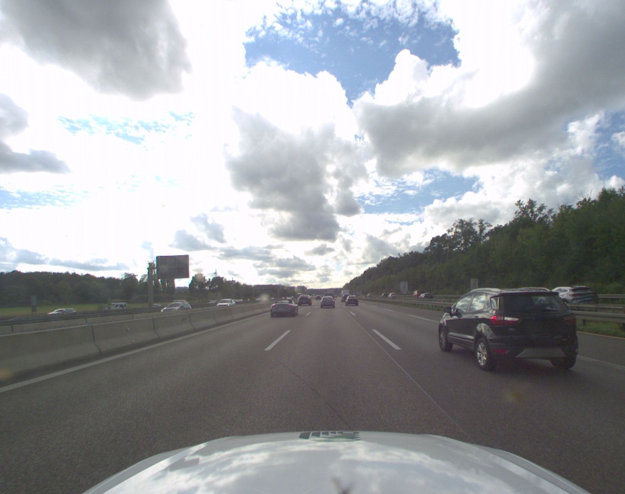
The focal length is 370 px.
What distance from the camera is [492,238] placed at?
71460mm

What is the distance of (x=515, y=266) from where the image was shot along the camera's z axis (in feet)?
164

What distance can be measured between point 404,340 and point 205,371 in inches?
267

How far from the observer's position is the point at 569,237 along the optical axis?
4054 cm

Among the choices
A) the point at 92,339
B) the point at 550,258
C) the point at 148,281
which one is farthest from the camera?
the point at 148,281

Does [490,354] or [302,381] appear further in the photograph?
[490,354]

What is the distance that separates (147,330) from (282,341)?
505 cm

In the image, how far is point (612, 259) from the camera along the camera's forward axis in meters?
33.2

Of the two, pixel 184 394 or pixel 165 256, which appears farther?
pixel 165 256

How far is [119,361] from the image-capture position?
8.85 m

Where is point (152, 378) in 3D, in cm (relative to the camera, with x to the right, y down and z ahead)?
(-307, 250, 691)

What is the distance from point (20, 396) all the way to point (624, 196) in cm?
4695

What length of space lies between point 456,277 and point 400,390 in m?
75.9

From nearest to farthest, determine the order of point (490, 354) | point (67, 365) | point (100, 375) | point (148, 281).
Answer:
1. point (490, 354)
2. point (100, 375)
3. point (67, 365)
4. point (148, 281)

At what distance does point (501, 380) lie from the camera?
19.9ft

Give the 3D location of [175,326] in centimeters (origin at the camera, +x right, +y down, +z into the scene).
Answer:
(-575, 333, 1532)

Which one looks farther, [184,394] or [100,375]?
[100,375]

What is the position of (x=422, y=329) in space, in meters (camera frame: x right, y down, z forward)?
(4.71, 3.51, 15.20)

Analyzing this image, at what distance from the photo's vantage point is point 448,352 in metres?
9.05

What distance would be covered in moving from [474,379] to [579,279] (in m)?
40.2

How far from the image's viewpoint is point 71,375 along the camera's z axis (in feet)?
24.0

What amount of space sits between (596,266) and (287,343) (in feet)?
130

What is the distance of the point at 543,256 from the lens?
44362 millimetres
